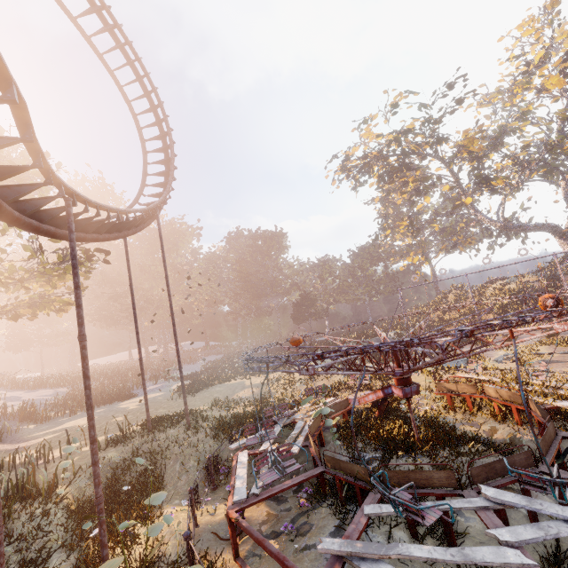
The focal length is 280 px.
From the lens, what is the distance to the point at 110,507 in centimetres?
934

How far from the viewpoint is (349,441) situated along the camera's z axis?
999 cm

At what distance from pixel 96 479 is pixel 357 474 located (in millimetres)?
6412

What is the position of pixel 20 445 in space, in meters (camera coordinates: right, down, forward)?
(-15.84, 9.70, 17.09)

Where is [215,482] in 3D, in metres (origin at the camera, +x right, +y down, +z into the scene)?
(-2.54, 7.34, 10.51)

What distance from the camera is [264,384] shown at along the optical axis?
888 inches

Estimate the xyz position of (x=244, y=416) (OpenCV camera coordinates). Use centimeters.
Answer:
(-196, 659, 1411)

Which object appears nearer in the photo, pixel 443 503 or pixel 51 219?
pixel 443 503

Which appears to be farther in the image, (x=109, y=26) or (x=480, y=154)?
(x=480, y=154)

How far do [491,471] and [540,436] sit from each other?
14.2 ft

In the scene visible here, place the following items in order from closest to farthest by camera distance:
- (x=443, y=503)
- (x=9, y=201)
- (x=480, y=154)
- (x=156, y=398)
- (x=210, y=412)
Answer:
(x=443, y=503) → (x=9, y=201) → (x=210, y=412) → (x=156, y=398) → (x=480, y=154)

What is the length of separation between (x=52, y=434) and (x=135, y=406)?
5.25 meters

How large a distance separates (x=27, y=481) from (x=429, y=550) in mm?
12802

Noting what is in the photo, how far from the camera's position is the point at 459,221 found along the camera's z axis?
56750 mm

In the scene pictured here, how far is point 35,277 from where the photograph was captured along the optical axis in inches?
713

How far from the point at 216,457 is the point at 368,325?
47478mm

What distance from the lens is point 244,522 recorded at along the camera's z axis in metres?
6.24

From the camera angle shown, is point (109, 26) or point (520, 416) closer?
point (520, 416)

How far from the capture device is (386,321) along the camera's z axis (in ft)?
160

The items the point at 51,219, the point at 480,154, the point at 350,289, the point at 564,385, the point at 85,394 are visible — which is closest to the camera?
the point at 85,394

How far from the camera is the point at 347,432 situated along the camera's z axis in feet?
35.9

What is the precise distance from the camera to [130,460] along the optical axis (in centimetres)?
1215

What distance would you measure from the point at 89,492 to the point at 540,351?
25367 millimetres
